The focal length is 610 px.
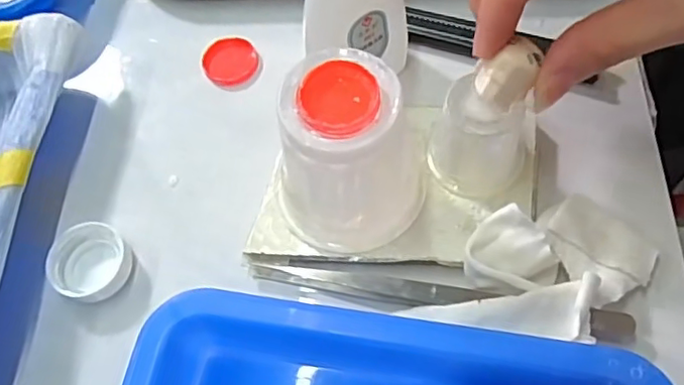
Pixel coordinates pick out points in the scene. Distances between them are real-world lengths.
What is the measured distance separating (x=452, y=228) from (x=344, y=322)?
5.9 centimetres

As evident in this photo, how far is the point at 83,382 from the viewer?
0.227 metres

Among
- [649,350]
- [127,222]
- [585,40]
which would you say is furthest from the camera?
[127,222]

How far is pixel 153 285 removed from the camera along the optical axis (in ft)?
0.790

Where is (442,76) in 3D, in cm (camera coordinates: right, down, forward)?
(4.6, -5.3, 27.7)

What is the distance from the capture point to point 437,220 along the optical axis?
0.234m

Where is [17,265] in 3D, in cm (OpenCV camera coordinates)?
(-13.1, 3.0, 24.6)

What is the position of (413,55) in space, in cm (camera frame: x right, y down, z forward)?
(3.3, -6.4, 28.3)

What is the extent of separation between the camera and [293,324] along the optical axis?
20.5 centimetres

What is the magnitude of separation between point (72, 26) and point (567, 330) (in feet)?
0.785

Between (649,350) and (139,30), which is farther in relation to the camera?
(139,30)

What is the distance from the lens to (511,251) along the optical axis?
8.59 inches

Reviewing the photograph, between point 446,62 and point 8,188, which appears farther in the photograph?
point 446,62

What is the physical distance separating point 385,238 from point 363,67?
0.067 meters

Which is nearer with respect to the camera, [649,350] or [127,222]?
[649,350]

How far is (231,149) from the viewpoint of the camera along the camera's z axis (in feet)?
0.878

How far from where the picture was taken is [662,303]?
0.725ft

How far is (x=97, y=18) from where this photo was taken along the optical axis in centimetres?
31.1

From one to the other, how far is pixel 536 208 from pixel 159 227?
0.497ft

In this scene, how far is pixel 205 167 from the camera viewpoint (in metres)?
0.264

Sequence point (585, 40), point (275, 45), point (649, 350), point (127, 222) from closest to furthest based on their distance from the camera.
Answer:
point (585, 40) < point (649, 350) < point (127, 222) < point (275, 45)

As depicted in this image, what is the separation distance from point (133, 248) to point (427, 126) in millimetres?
131

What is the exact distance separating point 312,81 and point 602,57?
0.304 feet
